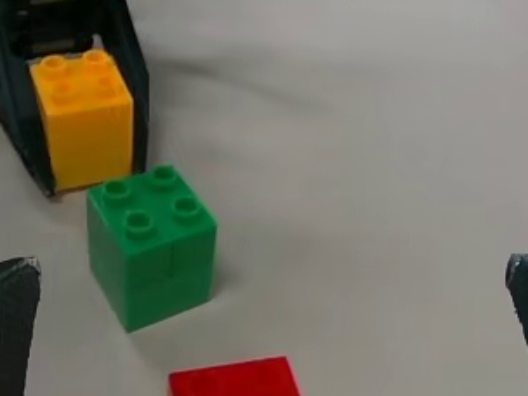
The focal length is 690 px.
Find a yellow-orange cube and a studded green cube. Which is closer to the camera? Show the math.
Yellow-orange cube: pixel (85, 105), depth: about 23.5 cm
Studded green cube: pixel (151, 230), depth: about 19.3 cm
Compare the depths: 19.3 < 23.5
Closer to the camera: studded green cube
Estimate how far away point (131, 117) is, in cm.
24.4
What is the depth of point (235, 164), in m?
0.278
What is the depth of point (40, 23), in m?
0.264
